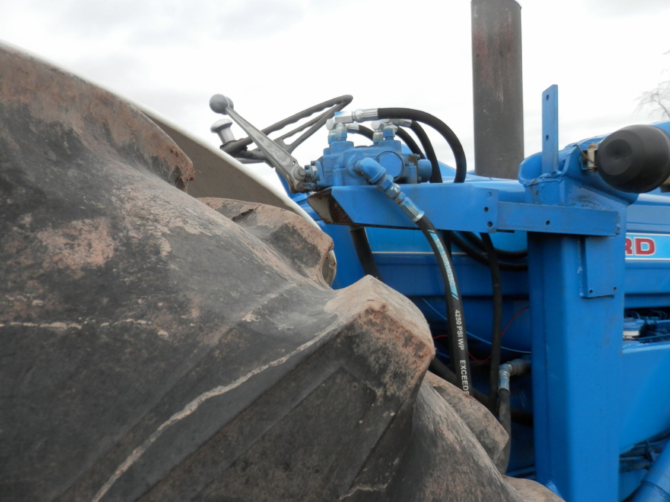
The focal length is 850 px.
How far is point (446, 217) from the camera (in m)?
1.560
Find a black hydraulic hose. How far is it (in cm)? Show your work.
Pixel: (496, 321)
Endpoints: (488, 234), (494, 413)
Apparent span = sqrt((494 - 488)^2 + (413 - 234)^2) = 179 px
Real span ≈ 34.4 cm
Distance = focal length * real span / apparent span = 850 * 34.4 / 179 = 163.4 cm
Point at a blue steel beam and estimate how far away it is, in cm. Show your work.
Pixel: (461, 209)
Endpoints: (311, 201), (616, 220)
Apparent span = sqrt((616 - 311)^2 + (220 - 201)^2) = 306 px
Real span ≈ 55.7 cm
Distance = focal length * real span / apparent span = 850 * 55.7 / 306 = 154.7 cm
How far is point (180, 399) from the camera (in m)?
0.880
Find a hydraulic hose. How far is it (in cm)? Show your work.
Pixel: (441, 258)
Endpoints: (369, 158), (469, 389)
Apparent span = sqrt((469 - 369)^2 + (389 - 158)^2) = 252 px
Real span ≈ 45.7 cm
Distance = focal length * real span / apparent span = 850 * 45.7 / 252 = 154.1 cm
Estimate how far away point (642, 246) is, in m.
1.760
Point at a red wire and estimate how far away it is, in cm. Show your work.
Pixel: (501, 335)
Endpoints: (433, 339), (528, 306)
Apparent span = sqrt((528 - 433)^2 + (339 - 306)^2) = 101 px
Real span ≈ 20.7 cm
Distance = focal length * real span / apparent span = 850 * 20.7 / 101 = 174.2 cm
